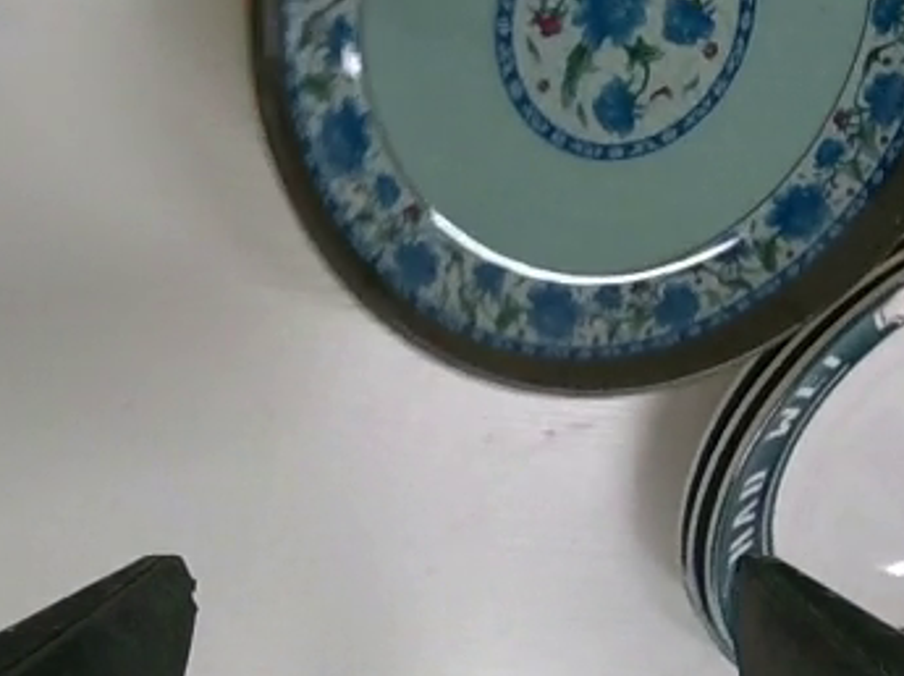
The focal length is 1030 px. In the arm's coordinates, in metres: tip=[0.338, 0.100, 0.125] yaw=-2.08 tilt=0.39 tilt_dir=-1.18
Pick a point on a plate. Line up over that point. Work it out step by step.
Plate: at (611, 90)
Going straight down, the gripper lands at: (349, 278)
Gap right in the image: about 0.053 m
Gap up in the image: about 0.045 m
Image right, in the arm's axes = (cos(yaw), sin(yaw)) = (cos(-2.08), sin(-2.08)) = (-0.487, -0.873)
Image up, in the arm's axes = (-sin(yaw), cos(yaw)) = (0.873, -0.487)
Move = gap right * image right + gap up * image up = 0.053 * (-0.487, -0.873) + 0.045 * (0.873, -0.487) = (0.013, -0.068) m
Goal = tip + move = (0.338, 0.100) + (0.013, -0.068) = (0.351, 0.032) m
Distance to move = sqrt(0.013^2 + (-0.068)^2) = 0.069 m
Lined up to begin with (within 0.02 m)? 0.069 >= 0.02, so no
